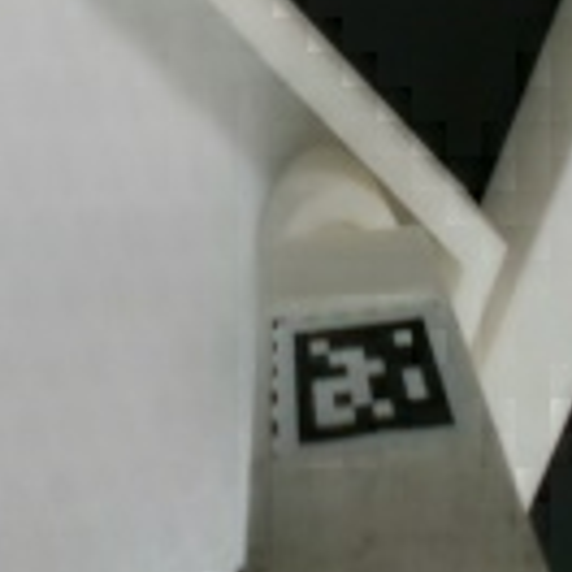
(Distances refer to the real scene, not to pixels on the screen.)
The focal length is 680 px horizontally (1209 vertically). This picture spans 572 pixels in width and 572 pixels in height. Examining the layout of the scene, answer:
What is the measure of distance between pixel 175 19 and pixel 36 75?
3.1 cm

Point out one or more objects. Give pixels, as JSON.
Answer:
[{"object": "leg", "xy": [383, 461]}, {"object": "tag", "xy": [370, 379]}]

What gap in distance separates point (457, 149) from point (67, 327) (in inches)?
3.77

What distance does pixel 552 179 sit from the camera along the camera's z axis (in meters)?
0.14

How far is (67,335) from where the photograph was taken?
0.17 metres

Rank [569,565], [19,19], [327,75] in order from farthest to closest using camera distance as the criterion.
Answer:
[569,565] → [19,19] → [327,75]

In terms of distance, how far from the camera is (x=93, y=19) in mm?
155

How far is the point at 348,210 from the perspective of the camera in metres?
0.14

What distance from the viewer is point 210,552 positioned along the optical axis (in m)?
0.18

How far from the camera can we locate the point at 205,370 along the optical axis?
0.554ft

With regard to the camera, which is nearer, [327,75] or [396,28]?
[327,75]

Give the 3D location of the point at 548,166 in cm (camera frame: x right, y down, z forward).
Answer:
(5.6, -1.4, 14.2)

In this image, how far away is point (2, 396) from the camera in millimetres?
168

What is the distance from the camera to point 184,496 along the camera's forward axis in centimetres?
17.4

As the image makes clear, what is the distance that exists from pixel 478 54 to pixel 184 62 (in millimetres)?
69

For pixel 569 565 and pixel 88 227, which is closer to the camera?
pixel 88 227

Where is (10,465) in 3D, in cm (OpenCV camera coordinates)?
(-6.5, 2.4, 17.1)

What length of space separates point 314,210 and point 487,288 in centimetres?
3.8
